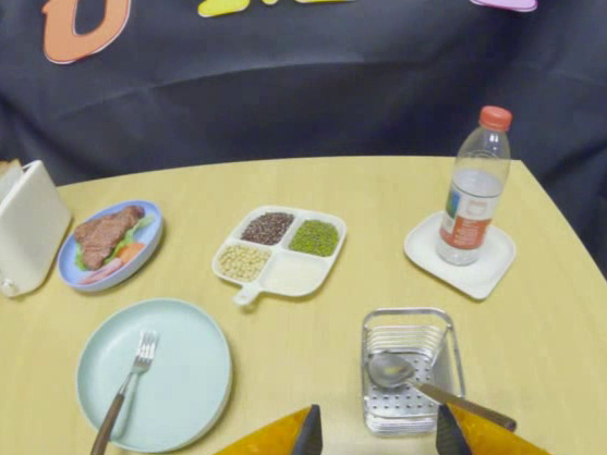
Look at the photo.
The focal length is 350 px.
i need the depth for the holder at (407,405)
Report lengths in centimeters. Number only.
27.3
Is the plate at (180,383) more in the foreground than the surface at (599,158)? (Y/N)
Y
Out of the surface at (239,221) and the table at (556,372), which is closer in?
table at (556,372)
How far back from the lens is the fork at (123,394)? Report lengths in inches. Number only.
12.1
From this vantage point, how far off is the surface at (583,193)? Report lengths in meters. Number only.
0.703
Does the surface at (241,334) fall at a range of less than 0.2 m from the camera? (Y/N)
N
